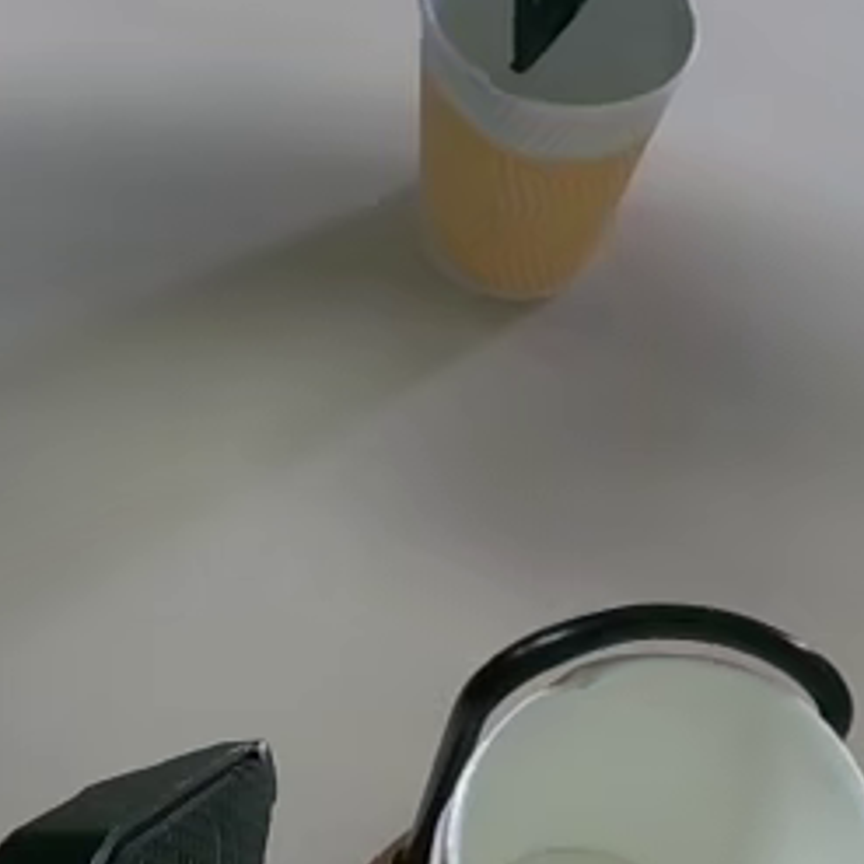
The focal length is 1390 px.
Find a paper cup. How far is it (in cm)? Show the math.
Location: (526, 152)
Edges: (421, 103), (666, 103)
Size in the image = 666 − 421 = 245 px
Physical size ≈ 6.1 cm
Depth = focal length × physical size / size in the image = 1390 × 6.1 / 245 = 34.6 cm
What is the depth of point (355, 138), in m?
0.41
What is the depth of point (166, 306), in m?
0.37
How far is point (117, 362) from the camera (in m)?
0.36
